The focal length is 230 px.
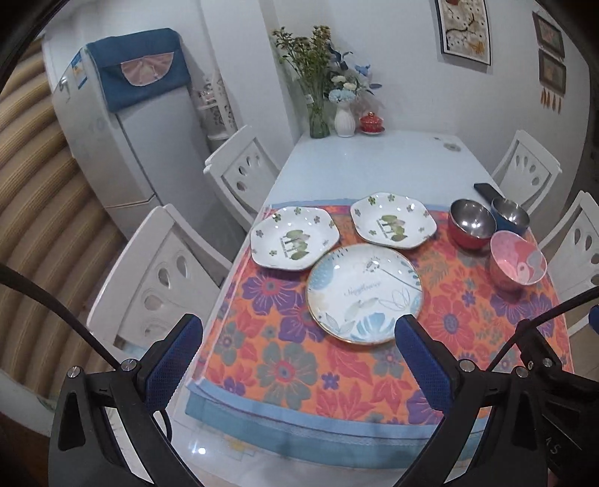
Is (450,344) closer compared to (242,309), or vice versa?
(450,344)

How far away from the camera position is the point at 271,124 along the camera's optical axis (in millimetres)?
865

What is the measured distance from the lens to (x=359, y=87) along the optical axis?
0.764 meters

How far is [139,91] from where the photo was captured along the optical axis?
2.009 ft

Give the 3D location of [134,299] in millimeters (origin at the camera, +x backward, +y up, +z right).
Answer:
(-358, -95, -316)

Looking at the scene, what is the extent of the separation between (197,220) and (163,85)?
2.456 ft

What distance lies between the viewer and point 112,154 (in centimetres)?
66.4

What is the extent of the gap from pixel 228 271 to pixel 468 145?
1228 millimetres

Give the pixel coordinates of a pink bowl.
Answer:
(517, 260)

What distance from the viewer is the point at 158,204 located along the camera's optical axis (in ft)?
2.942

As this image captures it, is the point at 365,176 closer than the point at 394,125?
Yes

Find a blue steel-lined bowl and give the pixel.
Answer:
(510, 215)

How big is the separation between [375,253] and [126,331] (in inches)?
19.74

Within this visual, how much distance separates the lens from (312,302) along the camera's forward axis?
1.230ft

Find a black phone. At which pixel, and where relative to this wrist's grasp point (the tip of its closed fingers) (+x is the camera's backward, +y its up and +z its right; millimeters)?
(489, 189), offset (-386, 224, 602)

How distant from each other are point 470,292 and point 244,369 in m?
0.426

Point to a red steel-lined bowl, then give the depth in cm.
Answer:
[473,225], 40.7 cm

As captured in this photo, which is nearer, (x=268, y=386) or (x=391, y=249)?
(x=268, y=386)

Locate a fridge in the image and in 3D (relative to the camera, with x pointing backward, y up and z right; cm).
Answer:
[112, 150], at (-65.1, 41.0, -75.7)

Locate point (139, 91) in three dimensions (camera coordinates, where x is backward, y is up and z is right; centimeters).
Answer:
(-61.2, 66.2, -65.9)

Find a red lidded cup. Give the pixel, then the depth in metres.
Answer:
(371, 123), 0.842 metres

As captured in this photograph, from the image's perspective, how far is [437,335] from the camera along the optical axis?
307 mm

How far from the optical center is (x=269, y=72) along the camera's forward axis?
2.259 feet
